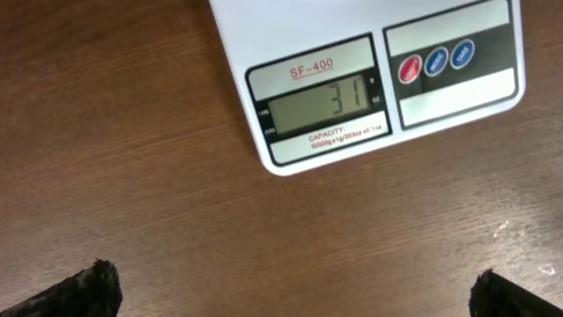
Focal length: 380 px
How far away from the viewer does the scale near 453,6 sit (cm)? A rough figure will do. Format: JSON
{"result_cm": 18}
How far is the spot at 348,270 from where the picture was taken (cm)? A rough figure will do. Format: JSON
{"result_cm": 24}
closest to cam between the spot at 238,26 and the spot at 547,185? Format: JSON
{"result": "spot at 238,26"}
